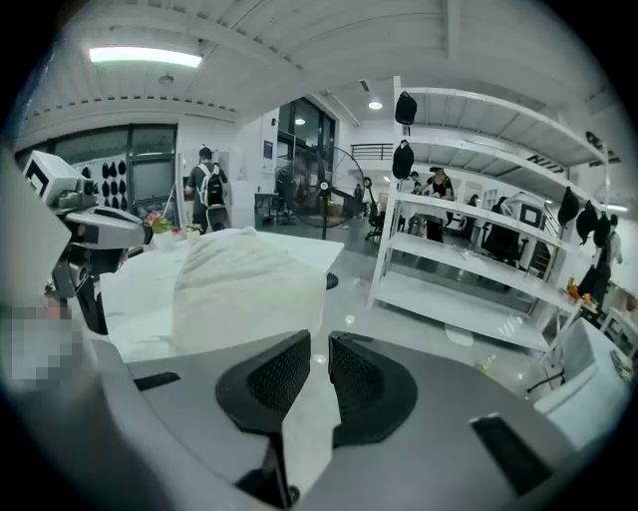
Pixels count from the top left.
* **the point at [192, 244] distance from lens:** 53.5 centimeters
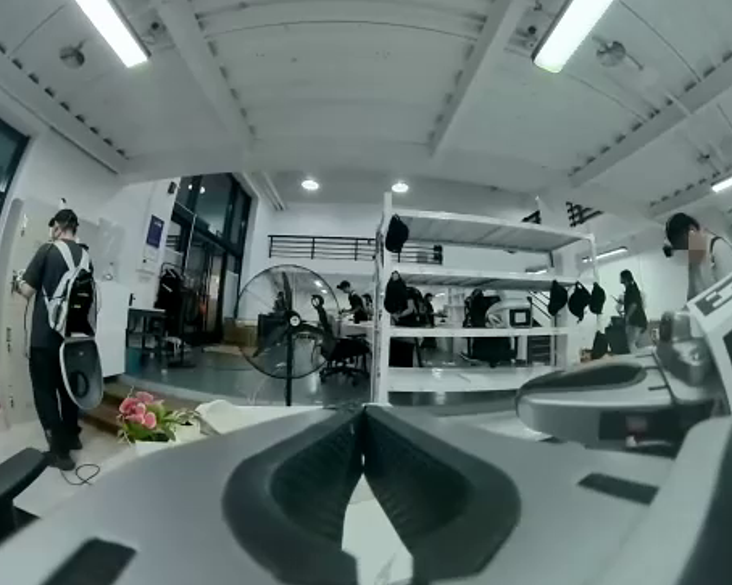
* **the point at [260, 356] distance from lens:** 145.6 centimeters
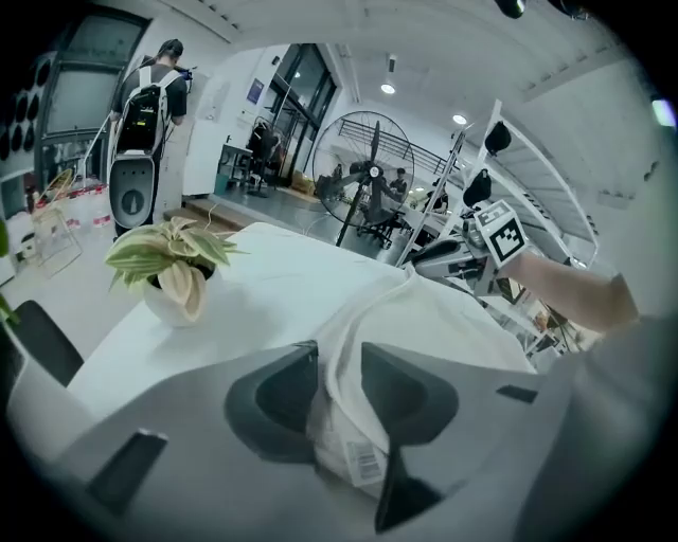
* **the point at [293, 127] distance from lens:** 372.0 centimeters
